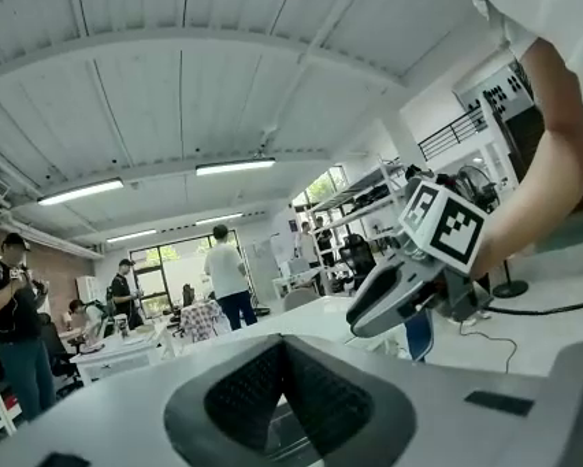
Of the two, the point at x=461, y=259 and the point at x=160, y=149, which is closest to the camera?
The point at x=461, y=259
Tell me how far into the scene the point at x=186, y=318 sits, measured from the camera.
Approximately 2.99 meters
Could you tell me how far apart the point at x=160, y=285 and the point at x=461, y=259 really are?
Approximately 5.86 meters
